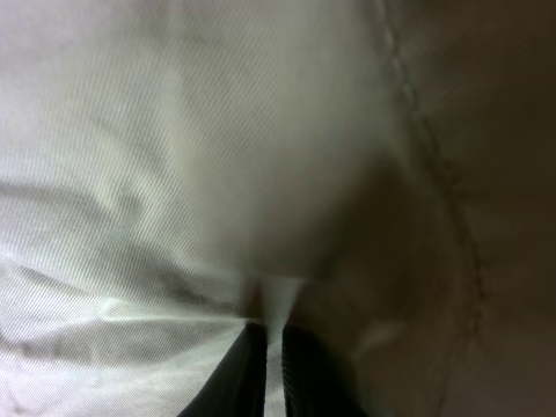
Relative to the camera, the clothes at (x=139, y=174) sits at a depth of 0.076 meters.
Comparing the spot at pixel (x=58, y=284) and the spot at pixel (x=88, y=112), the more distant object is the spot at pixel (x=58, y=284).
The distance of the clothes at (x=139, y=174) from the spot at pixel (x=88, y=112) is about 0.015 meters.
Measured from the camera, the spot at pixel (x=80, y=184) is 0.079 meters away.
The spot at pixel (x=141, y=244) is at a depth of 0.084 meters.
